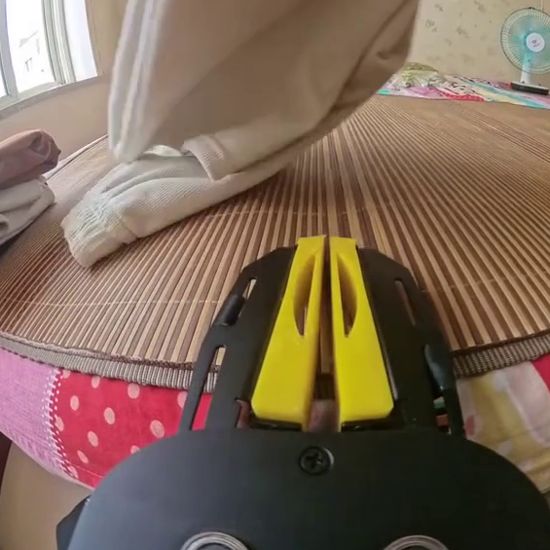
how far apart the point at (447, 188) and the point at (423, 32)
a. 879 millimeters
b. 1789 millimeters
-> b
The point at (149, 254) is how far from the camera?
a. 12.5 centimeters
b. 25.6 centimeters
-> b
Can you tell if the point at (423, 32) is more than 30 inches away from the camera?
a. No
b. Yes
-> b
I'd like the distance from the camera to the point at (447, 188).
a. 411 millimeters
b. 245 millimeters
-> b
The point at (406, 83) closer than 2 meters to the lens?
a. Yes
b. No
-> a
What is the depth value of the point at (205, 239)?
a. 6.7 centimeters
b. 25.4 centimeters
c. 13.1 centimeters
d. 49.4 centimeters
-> b
